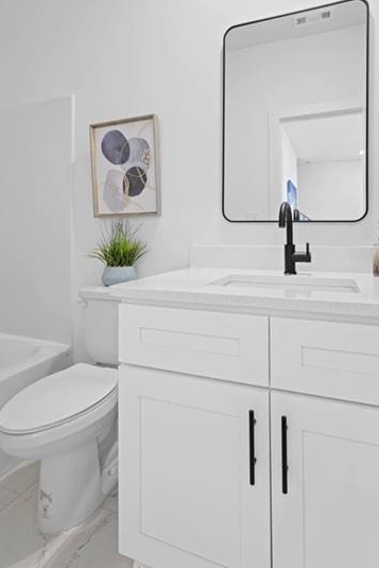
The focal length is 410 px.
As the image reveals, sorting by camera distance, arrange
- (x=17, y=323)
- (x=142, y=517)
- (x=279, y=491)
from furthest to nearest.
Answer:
1. (x=17, y=323)
2. (x=142, y=517)
3. (x=279, y=491)

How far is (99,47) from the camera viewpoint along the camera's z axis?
77.6 inches

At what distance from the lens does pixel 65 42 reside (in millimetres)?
2078

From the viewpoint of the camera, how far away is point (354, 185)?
1.48 metres

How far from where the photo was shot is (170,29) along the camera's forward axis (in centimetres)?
176

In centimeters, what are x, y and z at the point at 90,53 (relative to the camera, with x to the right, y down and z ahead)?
(-51, -118, 200)

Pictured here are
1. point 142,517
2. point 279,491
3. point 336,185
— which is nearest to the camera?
point 279,491

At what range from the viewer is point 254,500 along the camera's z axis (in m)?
1.10

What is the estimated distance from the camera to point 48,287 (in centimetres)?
229

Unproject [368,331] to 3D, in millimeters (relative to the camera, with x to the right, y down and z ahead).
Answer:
(395, 102, 919)

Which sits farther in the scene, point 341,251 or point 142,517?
point 341,251

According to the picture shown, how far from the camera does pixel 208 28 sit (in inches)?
65.8

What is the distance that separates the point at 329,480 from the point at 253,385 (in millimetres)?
261

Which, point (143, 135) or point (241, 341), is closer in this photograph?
point (241, 341)

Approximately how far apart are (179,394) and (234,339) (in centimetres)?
23

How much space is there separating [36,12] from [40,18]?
0.18 feet

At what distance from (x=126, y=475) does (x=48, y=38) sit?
2.17m

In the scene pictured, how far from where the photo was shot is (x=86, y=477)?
1637 mm

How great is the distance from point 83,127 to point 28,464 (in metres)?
1.64

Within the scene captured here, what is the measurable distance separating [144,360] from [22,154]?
1671 millimetres

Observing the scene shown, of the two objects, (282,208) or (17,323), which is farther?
(17,323)

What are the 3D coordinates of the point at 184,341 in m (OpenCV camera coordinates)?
(-0.01, 0.15, 1.14)

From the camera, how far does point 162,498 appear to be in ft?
4.01
